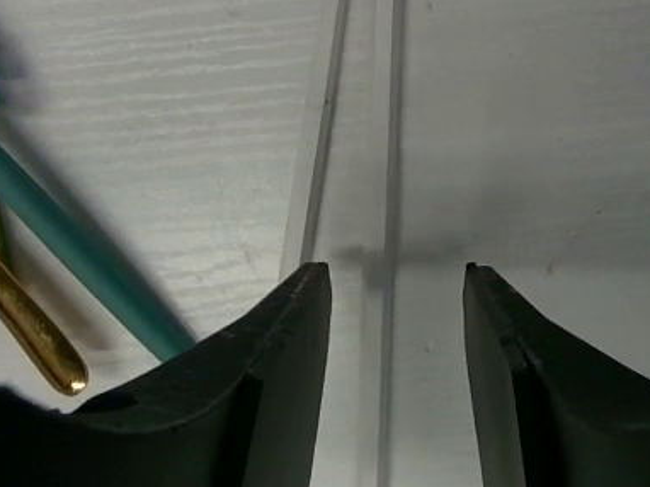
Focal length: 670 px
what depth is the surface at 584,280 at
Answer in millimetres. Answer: 153
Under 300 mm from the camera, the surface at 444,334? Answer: Yes.
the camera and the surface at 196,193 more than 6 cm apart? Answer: Yes.
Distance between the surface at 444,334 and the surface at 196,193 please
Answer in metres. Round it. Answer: 0.07
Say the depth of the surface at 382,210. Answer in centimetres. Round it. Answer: 15
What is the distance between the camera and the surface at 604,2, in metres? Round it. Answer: 0.13
